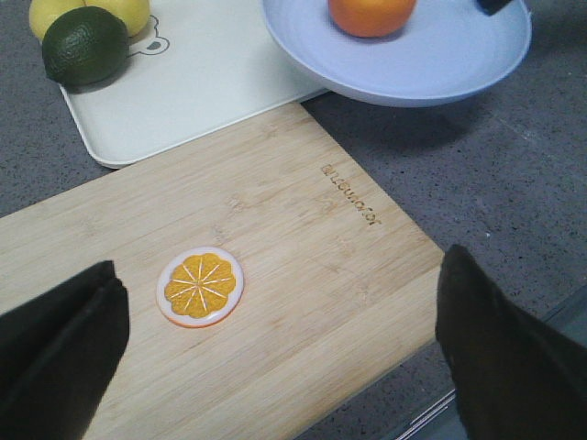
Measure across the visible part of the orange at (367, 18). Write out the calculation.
True span ~ 6.4 cm
Edges: (332, 18), (408, 18)
Apparent span = 408 - 332 = 76 px
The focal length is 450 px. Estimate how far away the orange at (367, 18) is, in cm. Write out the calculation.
Depth = focal length * true span / apparent span = 450 * 6.4 / 76 = 37.9 cm
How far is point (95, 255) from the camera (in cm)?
32.0
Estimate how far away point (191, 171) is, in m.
0.37
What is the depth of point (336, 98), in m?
0.45
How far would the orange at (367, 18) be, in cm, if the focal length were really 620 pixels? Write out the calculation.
Depth = focal length * true span / apparent span = 620 * 6.4 / 76 = 52.2 cm
